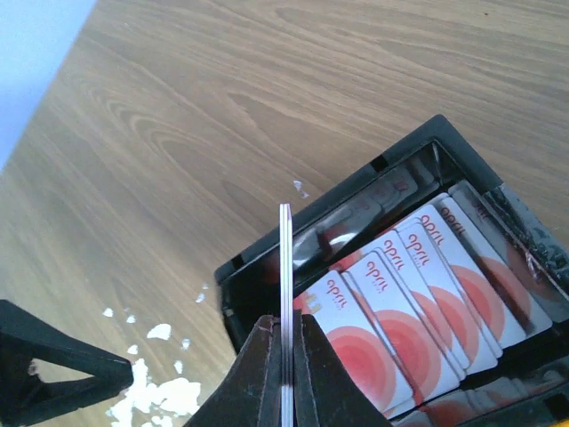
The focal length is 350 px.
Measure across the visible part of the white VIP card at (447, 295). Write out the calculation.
Actual span ≈ 8.9 cm
Edge pixels: (410, 220), (484, 369)
Span in pixels = √((484 − 410)² + (369 − 220)²) = 166 px
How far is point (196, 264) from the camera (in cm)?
30.3
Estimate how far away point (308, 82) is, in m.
0.29
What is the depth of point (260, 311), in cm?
24.1
